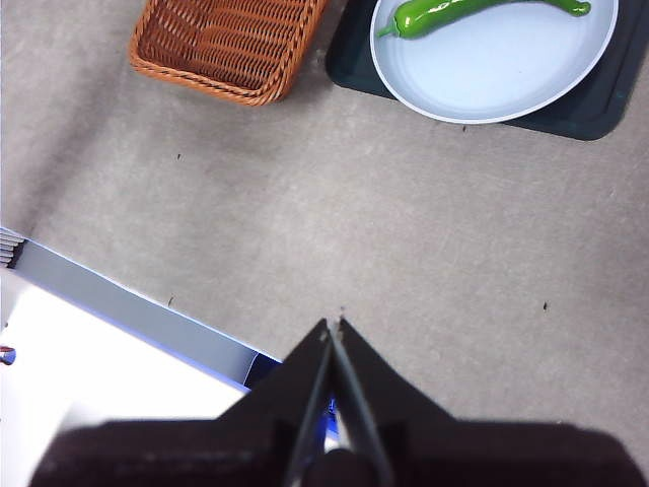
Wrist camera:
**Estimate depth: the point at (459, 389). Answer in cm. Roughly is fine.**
37 cm

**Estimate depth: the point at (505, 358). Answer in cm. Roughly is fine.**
36 cm

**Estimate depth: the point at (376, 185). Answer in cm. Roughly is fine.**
42 cm

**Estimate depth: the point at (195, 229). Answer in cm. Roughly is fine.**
48 cm

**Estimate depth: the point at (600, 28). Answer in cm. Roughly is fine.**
37 cm

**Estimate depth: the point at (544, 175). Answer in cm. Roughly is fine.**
38 cm

